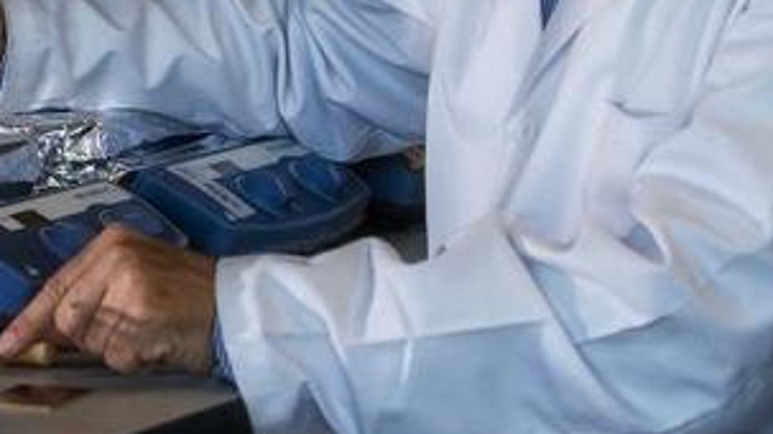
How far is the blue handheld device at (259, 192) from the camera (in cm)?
214.5
